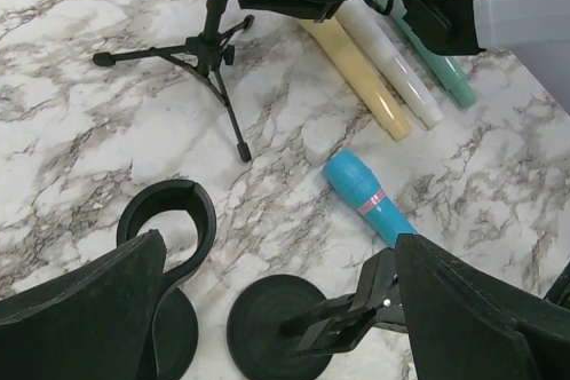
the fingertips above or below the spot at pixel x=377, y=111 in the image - below
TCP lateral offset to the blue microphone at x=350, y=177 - 6.0 centimetres to the right
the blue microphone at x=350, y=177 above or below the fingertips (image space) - above
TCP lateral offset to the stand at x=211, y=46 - 8.6 centimetres to the left
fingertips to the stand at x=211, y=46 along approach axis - 32.4 centimetres
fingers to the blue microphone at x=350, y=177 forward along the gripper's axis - 24.0 centimetres
